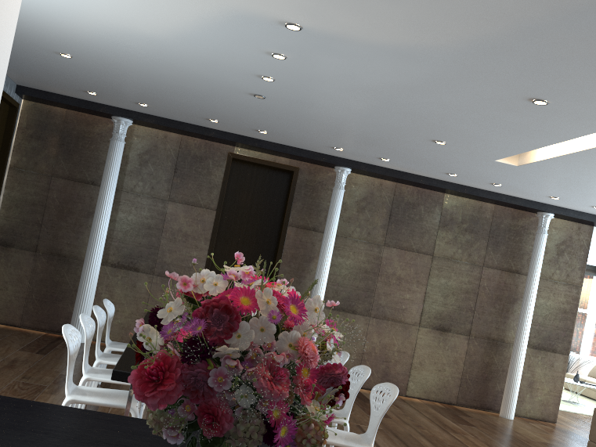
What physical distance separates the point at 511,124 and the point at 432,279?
13.8 feet

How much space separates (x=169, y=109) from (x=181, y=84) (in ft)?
4.76

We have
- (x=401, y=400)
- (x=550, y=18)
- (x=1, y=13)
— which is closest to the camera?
(x=1, y=13)

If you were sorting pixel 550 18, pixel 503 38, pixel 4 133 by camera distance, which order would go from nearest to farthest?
pixel 550 18, pixel 503 38, pixel 4 133

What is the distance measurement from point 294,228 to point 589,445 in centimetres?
443

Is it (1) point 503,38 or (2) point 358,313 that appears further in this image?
(2) point 358,313

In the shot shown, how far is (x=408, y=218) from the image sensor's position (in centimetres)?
971

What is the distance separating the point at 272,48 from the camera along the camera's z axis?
16.7 ft

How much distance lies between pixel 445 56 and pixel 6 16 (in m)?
3.21

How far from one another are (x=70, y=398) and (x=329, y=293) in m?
5.68

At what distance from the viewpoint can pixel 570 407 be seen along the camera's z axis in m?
12.1

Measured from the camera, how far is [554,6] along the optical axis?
353 cm

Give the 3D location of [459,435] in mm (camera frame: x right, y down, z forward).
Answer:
(1784, 2348, 7639)

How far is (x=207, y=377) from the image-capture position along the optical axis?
149 cm

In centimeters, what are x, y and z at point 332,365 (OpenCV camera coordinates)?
(8, 33, 162)

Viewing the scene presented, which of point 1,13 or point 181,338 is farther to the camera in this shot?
point 1,13

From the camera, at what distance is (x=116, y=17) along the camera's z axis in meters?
5.09

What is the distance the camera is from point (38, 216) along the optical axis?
8.93 m

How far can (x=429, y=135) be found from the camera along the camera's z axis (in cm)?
686

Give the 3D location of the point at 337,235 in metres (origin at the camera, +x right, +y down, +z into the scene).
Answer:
(0.54, 0.16, 9.55)

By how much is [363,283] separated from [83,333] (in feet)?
12.4

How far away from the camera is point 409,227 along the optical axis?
9712 mm

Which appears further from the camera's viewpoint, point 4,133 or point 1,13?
point 4,133
